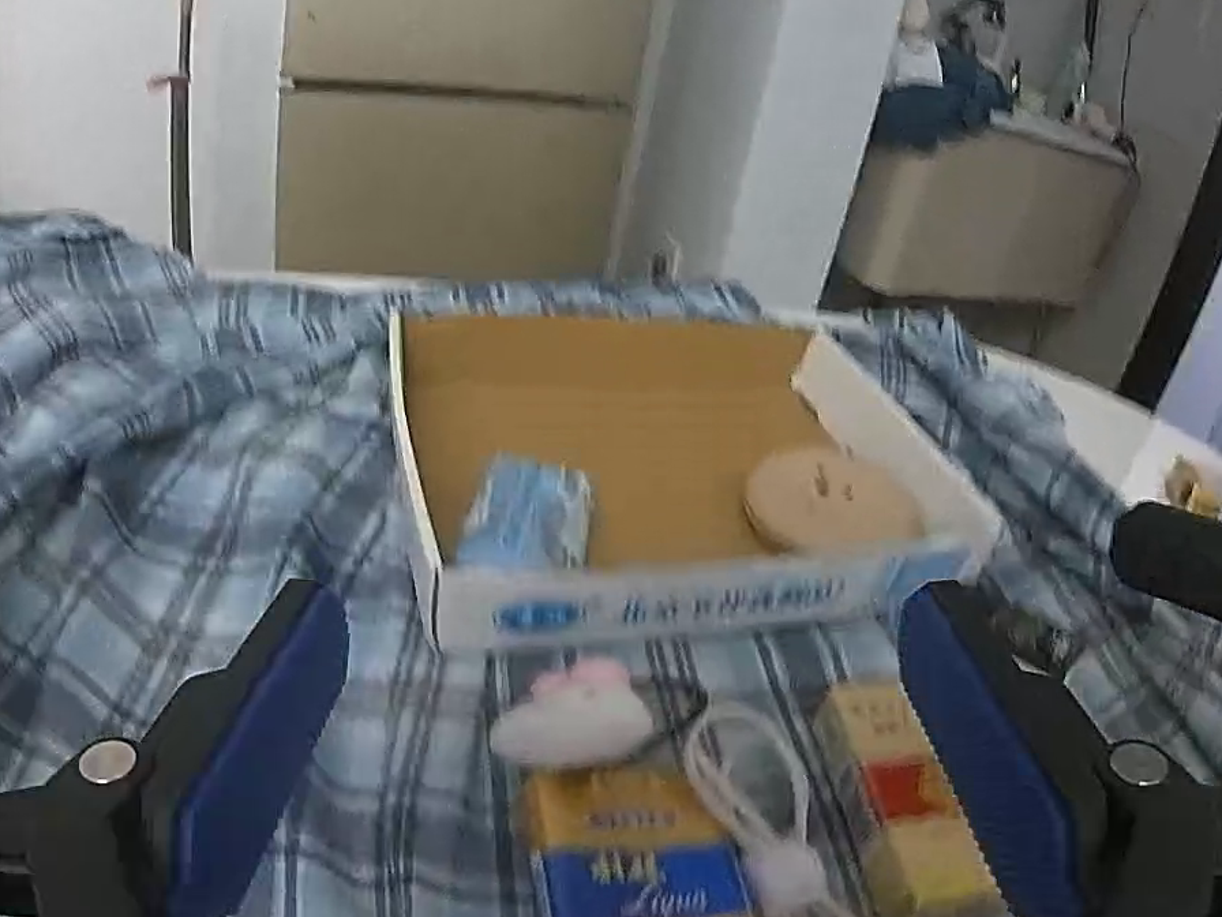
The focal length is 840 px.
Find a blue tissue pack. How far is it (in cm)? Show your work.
Location: (531, 516)
Edge pixels: (469, 509), (590, 520)
Apparent size = √((590 − 469)² + (520 − 509)²) = 121 px
Actual size ≈ 4.7 cm
Distance = focal length × actual size ÷ apparent size = 840 × 4.7 ÷ 121 = 32.6 cm
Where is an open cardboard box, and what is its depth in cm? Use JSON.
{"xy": [667, 614], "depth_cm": 28.7}
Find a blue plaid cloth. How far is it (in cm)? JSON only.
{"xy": [12, 536], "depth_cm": 24.4}
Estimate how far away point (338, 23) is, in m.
1.023
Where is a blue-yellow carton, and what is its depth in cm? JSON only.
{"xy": [647, 891], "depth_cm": 18.8}
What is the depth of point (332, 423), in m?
0.372
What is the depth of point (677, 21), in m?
1.662
